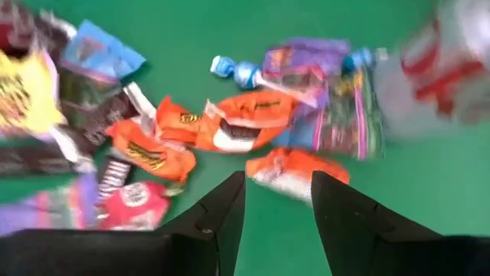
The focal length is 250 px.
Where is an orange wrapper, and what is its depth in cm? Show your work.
Pixel: (281, 171)
Endpoints: (290, 194), (304, 151)
Apparent span = √((304 - 290)² + (194 - 151)²) = 45 px
Actual span ≈ 3.5 cm
Depth = focal length × actual span / apparent span = 250 × 3.5 / 45 = 19.4 cm
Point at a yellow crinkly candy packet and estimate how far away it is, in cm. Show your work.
Pixel: (31, 114)
Endpoints: (32, 52), (32, 135)
Apparent span = 135 - 52 = 83 px
Actual span ≈ 6.3 cm
Depth = focal length × actual span / apparent span = 250 × 6.3 / 83 = 19.0 cm
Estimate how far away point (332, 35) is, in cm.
22.1
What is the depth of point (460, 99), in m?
0.119
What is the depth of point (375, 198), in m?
0.198
